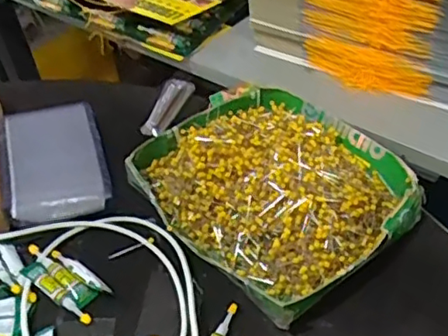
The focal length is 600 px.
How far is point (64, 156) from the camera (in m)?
0.639
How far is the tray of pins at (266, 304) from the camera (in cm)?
61.1
